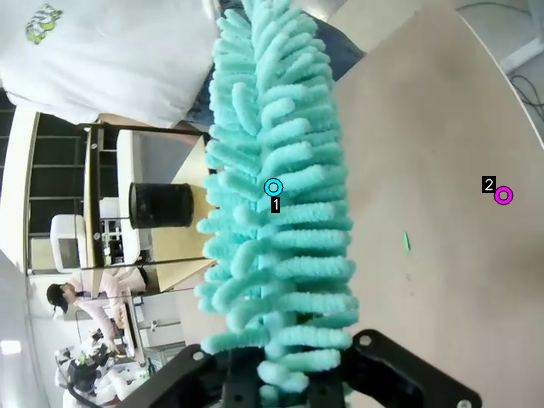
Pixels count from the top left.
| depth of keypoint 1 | 106 millimeters |
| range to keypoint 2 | 264 millimeters |
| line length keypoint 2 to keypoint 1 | 295 millimeters |
